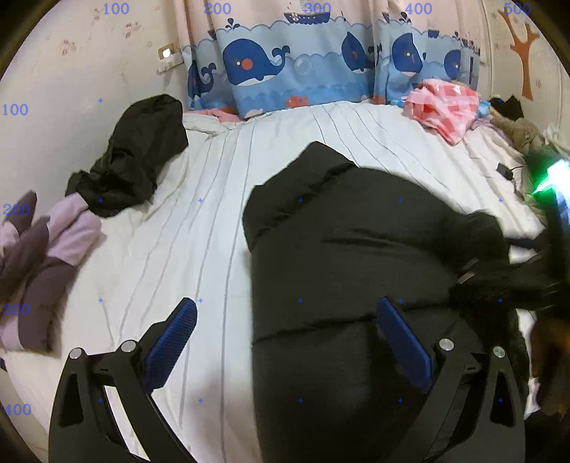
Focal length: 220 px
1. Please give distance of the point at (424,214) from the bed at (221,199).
18.1 inches.
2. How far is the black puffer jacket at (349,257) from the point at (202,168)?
25.8 inches.
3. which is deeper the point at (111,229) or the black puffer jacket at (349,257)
The point at (111,229).
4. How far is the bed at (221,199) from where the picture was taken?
20.4 inches.
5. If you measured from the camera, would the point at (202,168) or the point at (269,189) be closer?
The point at (269,189).
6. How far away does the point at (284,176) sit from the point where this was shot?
9.1 inches.
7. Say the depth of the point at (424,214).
6.2 inches.
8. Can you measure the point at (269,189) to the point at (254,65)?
34.0 inches.
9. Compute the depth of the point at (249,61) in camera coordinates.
28.1 inches.
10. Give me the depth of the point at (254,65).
28.8 inches.
